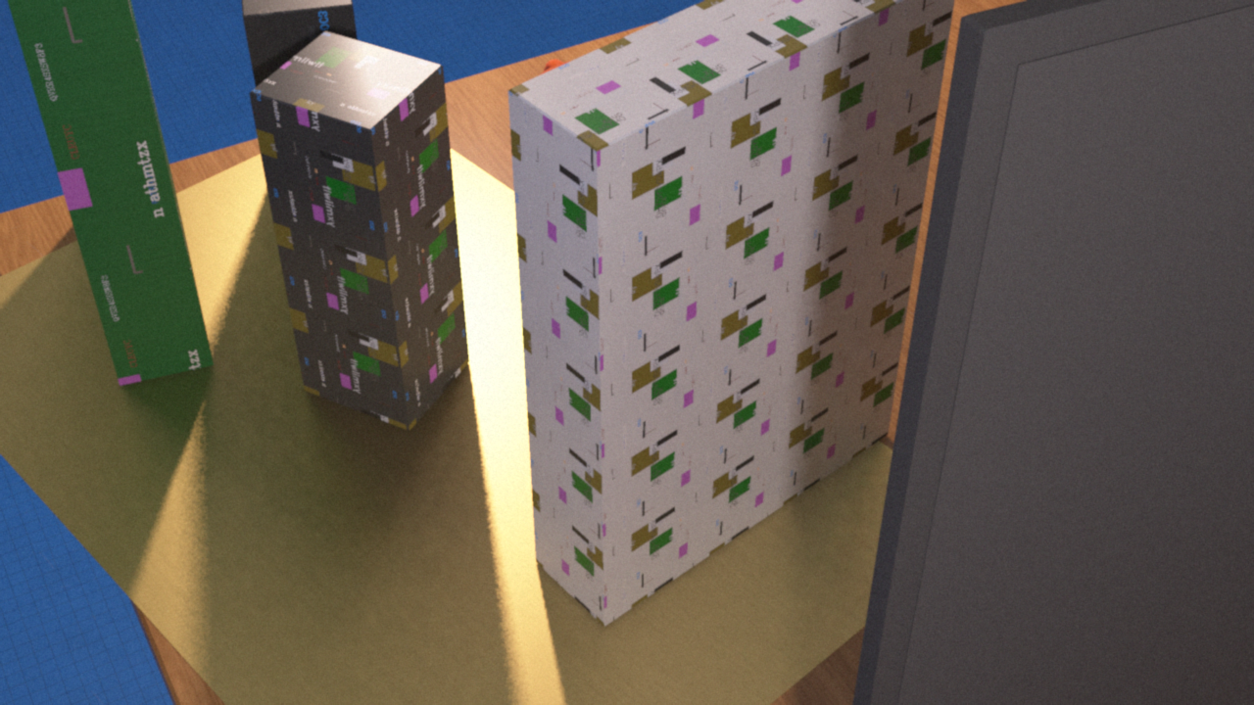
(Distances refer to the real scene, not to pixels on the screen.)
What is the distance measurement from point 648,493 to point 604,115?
21.4cm

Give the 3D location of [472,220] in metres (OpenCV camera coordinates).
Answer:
(-0.101, -0.086, 1.060)

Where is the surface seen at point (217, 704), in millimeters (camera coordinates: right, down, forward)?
(-197, 169, 781)

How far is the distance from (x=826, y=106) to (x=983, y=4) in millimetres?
612

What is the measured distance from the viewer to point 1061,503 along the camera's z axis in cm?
42.0

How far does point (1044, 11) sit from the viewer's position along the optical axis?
31.0 centimetres

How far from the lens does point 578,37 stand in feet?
8.38

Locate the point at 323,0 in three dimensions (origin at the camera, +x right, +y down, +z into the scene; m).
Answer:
(-0.162, -0.188, 0.867)

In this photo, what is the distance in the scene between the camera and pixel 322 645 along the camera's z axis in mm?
807

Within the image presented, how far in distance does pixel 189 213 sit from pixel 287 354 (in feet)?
0.53

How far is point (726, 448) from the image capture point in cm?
80.2

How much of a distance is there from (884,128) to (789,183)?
6.1 cm

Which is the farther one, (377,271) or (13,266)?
(13,266)

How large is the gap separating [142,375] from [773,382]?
383 millimetres

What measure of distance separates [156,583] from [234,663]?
7.1 centimetres

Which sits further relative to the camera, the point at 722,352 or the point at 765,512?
the point at 765,512

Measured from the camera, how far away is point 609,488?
2.460ft

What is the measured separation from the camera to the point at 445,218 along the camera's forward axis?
87.5 cm

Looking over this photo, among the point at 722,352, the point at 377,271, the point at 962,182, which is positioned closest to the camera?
the point at 962,182

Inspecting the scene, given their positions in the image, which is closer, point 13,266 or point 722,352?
point 722,352

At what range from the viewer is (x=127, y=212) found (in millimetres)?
870

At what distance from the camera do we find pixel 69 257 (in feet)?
3.39

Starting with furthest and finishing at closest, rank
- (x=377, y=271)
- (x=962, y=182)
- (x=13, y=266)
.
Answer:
(x=13, y=266) > (x=377, y=271) > (x=962, y=182)
